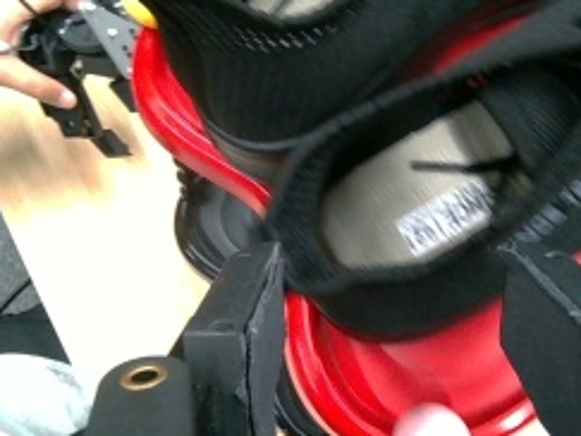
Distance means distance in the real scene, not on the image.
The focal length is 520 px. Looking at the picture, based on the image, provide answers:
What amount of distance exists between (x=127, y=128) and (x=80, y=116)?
0.441 ft

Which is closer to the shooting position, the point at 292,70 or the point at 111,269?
the point at 292,70

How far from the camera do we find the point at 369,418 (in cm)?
22.4

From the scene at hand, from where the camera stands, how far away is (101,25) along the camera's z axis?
0.445m

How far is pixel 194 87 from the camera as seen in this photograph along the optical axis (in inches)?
7.94

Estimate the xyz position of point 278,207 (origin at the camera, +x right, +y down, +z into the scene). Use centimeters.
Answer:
(-0.4, -0.4, 19.0)

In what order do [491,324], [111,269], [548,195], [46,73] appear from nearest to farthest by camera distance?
[548,195]
[491,324]
[46,73]
[111,269]

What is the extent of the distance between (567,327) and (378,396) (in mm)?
169

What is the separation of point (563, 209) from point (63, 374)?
550 mm

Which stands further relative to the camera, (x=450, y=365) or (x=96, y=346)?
(x=96, y=346)

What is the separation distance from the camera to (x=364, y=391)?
23.1 cm

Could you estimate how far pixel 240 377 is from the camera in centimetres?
7.3

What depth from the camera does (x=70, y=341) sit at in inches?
20.78

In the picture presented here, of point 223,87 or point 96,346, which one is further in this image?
point 96,346

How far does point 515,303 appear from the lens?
93mm

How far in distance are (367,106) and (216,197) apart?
0.319 meters

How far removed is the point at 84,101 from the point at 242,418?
18.62 inches

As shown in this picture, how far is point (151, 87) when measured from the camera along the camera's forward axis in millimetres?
274

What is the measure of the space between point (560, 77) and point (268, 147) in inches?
4.38

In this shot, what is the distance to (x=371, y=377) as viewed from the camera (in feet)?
0.764

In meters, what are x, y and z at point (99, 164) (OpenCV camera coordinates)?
(-0.208, -0.058, 0.603)

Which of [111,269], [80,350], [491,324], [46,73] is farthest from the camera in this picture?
[111,269]

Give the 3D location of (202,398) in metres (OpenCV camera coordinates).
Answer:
(-0.012, 0.025, 0.074)
